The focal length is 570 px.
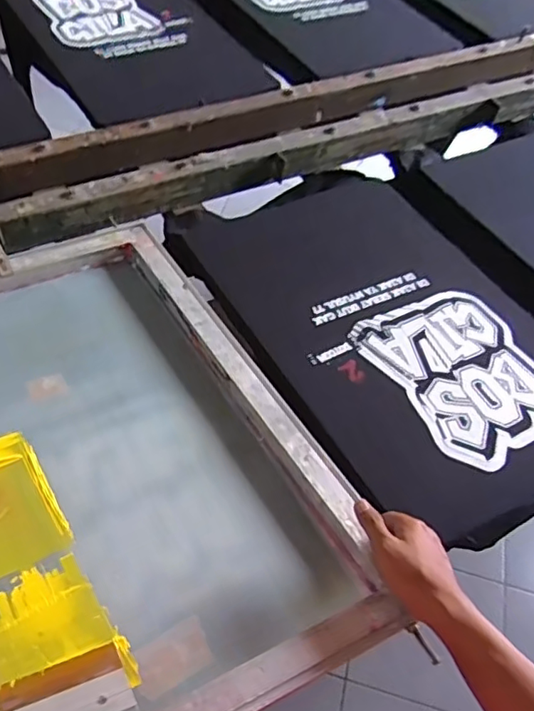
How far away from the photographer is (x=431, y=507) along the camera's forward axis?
0.692m

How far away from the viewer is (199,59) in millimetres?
1328

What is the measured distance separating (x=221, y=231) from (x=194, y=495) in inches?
19.86

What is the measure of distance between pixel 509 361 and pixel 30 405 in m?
0.648

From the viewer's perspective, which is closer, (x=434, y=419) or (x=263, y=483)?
(x=263, y=483)

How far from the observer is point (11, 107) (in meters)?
1.139

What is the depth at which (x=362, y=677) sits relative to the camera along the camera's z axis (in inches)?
52.65

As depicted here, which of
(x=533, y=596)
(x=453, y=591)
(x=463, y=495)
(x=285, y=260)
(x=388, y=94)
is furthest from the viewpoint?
(x=533, y=596)

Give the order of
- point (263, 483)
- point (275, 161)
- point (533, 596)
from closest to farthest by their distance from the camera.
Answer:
point (263, 483) → point (275, 161) → point (533, 596)

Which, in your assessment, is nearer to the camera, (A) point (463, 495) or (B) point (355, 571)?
(B) point (355, 571)

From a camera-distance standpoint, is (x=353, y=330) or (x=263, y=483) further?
(x=353, y=330)

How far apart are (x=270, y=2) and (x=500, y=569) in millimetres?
1541

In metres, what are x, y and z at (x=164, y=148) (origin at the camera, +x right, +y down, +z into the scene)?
(-0.185, -0.341, 1.050)

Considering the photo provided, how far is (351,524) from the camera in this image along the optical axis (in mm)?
589

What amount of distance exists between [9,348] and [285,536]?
0.426 meters

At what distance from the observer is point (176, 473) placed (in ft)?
2.056

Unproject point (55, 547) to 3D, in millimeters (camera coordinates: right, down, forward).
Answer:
(-218, 197, 537)

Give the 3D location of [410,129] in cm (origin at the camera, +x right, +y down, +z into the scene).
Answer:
(24.6, -39.2, 119.5)

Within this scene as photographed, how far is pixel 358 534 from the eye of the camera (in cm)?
58.0

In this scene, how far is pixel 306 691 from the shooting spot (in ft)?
4.281

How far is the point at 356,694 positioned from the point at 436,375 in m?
0.943

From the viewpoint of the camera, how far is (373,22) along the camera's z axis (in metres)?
1.505

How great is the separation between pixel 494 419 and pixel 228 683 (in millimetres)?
506
